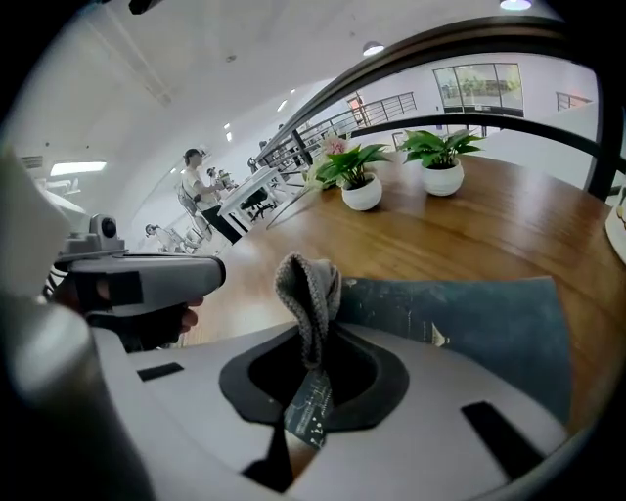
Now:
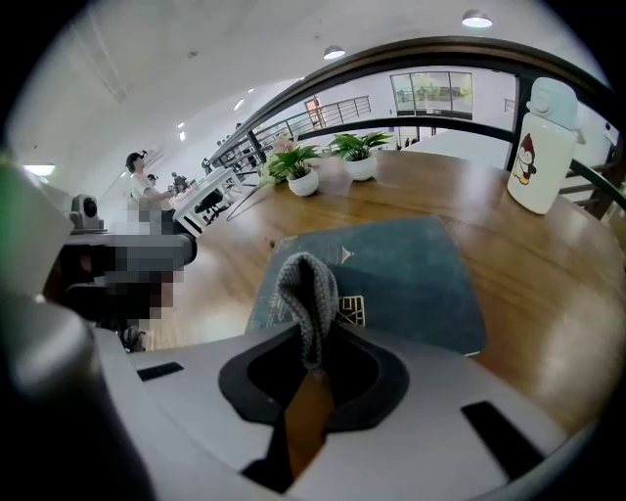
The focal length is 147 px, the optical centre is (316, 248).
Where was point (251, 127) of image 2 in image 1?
[295, 126]
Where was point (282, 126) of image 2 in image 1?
[325, 126]
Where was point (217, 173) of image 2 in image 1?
[262, 172]
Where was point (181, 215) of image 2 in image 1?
[226, 212]
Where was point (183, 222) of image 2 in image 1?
[228, 219]
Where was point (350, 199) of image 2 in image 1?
[428, 224]
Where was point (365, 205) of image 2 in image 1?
[452, 239]
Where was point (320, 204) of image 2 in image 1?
[384, 227]
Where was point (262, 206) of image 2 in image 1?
[308, 217]
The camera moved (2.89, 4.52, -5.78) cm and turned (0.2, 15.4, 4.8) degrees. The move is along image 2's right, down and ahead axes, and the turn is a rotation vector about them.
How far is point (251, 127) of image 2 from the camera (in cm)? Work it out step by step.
In image 1: (295, 126)
Lens distortion: too large to triangulate
Depth ~ 78.1 cm
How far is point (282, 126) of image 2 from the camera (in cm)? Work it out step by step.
In image 1: (325, 126)
Lens distortion: too large to triangulate
Depth ~ 360.4 cm
